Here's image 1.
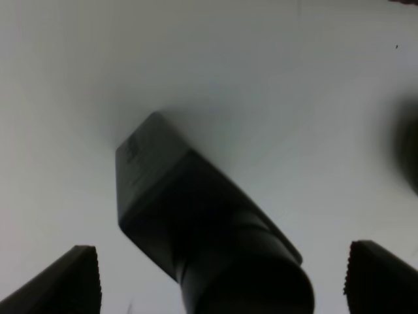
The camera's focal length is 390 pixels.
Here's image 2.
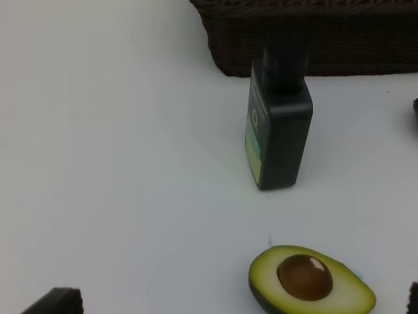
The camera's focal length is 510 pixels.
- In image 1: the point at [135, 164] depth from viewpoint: 6.5 inches.
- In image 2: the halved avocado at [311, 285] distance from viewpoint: 13.8 inches.
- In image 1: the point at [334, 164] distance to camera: 10.3 inches.
